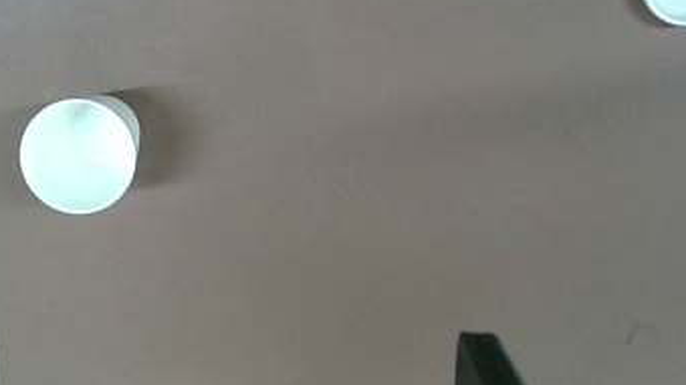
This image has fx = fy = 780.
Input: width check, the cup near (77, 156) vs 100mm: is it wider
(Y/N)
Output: N
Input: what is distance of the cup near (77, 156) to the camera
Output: About 509mm
